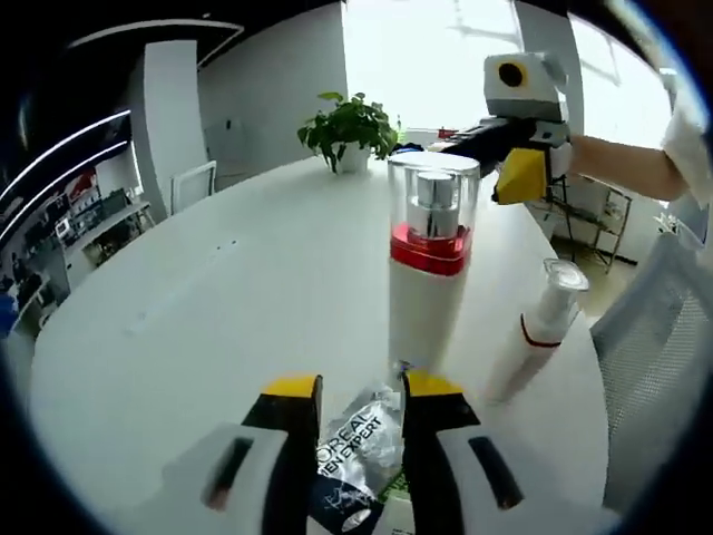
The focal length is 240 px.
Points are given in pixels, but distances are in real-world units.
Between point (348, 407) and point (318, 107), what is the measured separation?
269.8 centimetres

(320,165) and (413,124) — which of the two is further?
(413,124)

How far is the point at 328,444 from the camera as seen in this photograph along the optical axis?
0.436 ft

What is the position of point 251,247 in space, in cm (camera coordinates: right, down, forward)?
(-20.0, -3.4, 39.4)

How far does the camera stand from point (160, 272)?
13.68 inches

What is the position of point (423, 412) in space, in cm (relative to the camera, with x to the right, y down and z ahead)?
(2.3, 5.4, 7.3)

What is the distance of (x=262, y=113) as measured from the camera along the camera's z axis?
7.346ft

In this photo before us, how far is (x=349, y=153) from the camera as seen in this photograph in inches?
31.45

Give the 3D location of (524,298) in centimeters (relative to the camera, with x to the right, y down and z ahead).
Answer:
(20.5, 3.9, 24.5)

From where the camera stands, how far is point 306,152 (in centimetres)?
241.7

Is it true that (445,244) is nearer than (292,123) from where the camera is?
Yes

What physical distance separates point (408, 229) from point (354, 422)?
14.2cm

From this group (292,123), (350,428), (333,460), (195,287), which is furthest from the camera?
(292,123)

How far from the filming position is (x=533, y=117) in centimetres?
13.2

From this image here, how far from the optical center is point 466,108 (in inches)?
67.17

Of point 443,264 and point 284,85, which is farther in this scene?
point 284,85

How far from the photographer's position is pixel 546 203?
1581mm

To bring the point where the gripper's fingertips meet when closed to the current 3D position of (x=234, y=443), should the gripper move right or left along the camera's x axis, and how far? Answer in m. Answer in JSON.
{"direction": "left", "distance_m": 0.037}

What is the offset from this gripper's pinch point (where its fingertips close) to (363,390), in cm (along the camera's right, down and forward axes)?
(0.4, 4.9, 4.7)

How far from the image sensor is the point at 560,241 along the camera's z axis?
1.792m

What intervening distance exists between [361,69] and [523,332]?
8.614 feet

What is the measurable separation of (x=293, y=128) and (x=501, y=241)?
267.0 centimetres

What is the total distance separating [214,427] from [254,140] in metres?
3.160

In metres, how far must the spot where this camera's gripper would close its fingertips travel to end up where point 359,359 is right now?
0.083

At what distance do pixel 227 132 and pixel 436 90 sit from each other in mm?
2651

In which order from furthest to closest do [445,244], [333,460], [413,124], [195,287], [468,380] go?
[413,124]
[195,287]
[468,380]
[333,460]
[445,244]

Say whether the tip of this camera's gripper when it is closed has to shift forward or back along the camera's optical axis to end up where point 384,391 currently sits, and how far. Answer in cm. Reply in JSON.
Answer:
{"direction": "forward", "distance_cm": 4.5}
